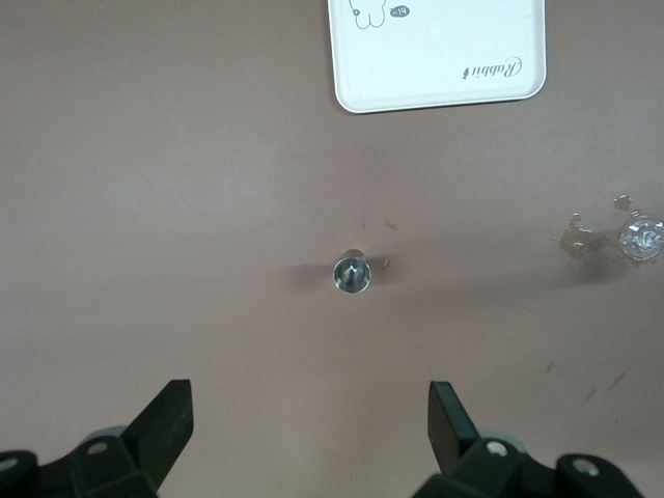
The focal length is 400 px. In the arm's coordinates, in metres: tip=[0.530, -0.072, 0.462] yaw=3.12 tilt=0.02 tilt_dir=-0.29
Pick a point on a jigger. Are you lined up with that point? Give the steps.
Jigger: at (351, 273)
Where the gripper would land: (333, 278)
Offset right in the picture: about 0.023 m
Offset up in the picture: about 0.006 m
Picture right, in the arm's axes = (cos(yaw), sin(yaw)) = (cos(3.12), sin(3.12)) = (-1.000, 0.022)
Picture up, in the arm's axes = (-sin(yaw), cos(yaw)) = (-0.022, -1.000)
Move = offset right * picture right + offset up * picture up = 0.023 * (-1.000, 0.022) + 0.006 * (-0.022, -1.000) = (-0.023, -0.005) m
Goal = tip + move = (0.530, -0.072) + (-0.023, -0.005) = (0.507, -0.077) m
Distance to move = sqrt((-0.023)^2 + (-0.005)^2) = 0.024 m
Lined up (within 0.02 m)? 0.024 >= 0.02, so no
